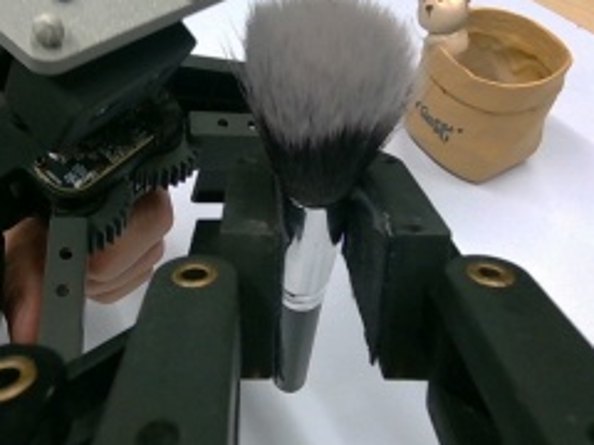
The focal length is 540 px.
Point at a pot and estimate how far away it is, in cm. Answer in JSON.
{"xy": [488, 92], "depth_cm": 27.6}
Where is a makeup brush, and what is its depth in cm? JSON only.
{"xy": [318, 100], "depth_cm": 7.7}
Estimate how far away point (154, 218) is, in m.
0.19
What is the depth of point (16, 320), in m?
0.15
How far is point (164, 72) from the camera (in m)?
0.14
